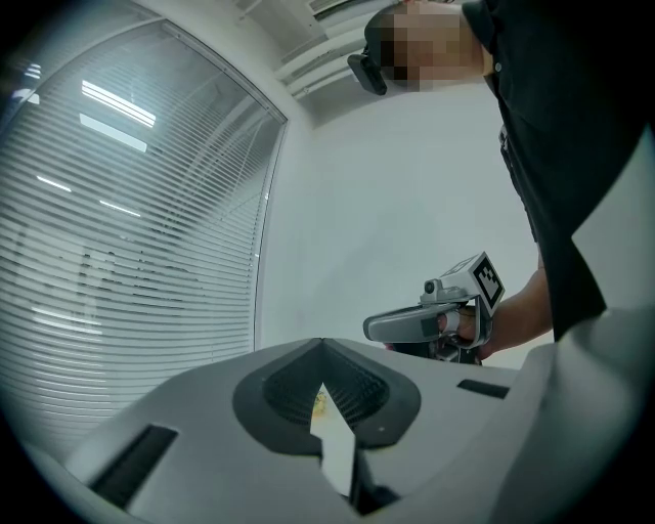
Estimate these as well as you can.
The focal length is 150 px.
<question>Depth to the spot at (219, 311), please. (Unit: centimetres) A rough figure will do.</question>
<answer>46 cm, roughly.</answer>
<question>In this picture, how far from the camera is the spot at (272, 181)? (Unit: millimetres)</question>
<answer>724 mm.</answer>
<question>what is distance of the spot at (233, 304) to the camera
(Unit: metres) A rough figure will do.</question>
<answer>0.51 m, roughly.</answer>
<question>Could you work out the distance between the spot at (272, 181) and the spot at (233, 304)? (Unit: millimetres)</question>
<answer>Straight line: 619 mm.</answer>
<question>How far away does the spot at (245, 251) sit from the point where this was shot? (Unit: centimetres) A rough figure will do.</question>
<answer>Close to 59 cm.</answer>
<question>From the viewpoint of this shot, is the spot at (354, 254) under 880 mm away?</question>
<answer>yes</answer>
